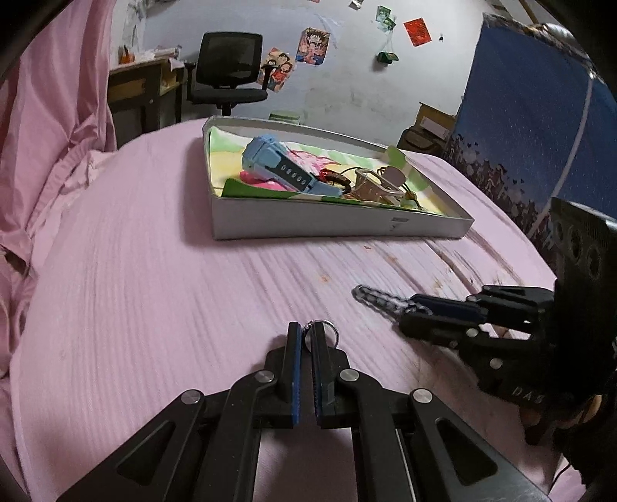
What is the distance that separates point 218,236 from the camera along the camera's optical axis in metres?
0.155

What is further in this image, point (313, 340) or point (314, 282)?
point (314, 282)

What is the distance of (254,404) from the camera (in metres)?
0.063

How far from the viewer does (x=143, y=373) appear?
0.272 ft

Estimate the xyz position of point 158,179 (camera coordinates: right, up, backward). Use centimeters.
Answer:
(-15.0, 9.1, -19.7)

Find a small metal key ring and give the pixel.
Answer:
[337, 336]

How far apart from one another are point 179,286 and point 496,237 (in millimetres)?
479

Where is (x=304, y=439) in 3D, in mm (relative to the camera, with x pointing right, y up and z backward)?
(0, -70, -80)

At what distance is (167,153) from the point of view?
24.4 cm

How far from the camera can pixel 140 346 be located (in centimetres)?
9.1

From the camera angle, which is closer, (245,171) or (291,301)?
(291,301)

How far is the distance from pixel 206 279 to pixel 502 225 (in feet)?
1.944

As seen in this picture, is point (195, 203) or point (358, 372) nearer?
point (358, 372)

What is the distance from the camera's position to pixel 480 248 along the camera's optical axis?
28.4cm

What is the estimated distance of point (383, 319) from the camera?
14.1cm

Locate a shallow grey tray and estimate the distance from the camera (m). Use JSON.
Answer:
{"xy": [339, 228], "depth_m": 0.189}

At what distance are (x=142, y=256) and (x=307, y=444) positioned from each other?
0.471 feet

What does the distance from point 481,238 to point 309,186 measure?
0.946ft

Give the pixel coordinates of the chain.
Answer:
[380,299]

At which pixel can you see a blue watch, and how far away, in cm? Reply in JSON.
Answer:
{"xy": [278, 166], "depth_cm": 19.1}

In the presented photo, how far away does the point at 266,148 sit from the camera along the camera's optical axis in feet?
0.611
